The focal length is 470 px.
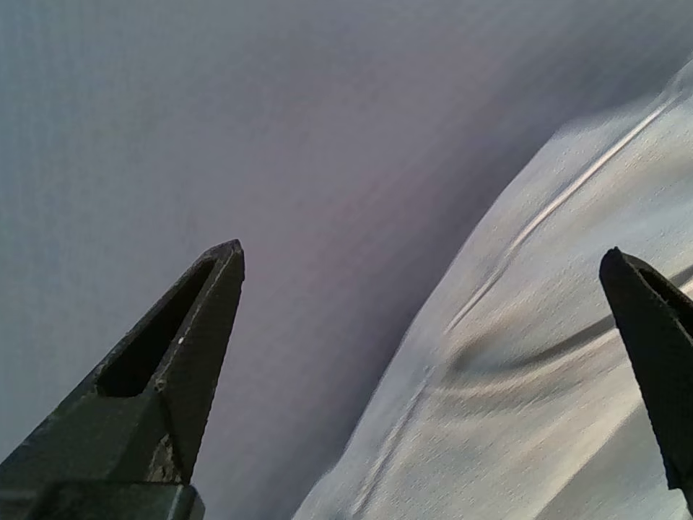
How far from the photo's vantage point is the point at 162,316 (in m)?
0.081

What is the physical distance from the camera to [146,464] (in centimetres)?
6.5

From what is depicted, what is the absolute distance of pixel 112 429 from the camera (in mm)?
62

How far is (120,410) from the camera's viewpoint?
0.212ft

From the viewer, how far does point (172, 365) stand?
0.238 feet

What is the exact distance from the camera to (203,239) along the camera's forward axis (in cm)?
20.5

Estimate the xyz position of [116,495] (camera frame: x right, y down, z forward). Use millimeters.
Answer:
(-27, 28, 56)

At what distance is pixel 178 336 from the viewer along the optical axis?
0.077m

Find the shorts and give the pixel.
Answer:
(570, 326)

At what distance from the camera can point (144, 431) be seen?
0.064 meters

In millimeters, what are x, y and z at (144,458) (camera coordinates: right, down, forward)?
(-27, 27, 64)
